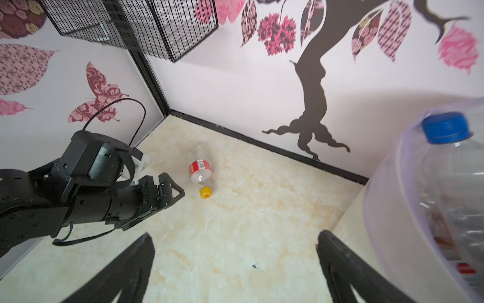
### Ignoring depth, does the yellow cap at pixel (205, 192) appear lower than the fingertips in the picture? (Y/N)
N

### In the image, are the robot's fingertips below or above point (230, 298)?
above

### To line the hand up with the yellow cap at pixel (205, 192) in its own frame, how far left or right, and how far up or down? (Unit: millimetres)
left by 83 mm, down by 215 mm

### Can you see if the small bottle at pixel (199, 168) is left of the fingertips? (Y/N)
Y

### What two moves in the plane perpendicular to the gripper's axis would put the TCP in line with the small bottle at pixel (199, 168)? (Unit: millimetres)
left by 106 mm, down by 177 mm

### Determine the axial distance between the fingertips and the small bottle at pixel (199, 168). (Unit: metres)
around 0.333 m

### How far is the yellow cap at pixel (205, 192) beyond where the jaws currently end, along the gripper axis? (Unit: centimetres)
around 28.8 cm

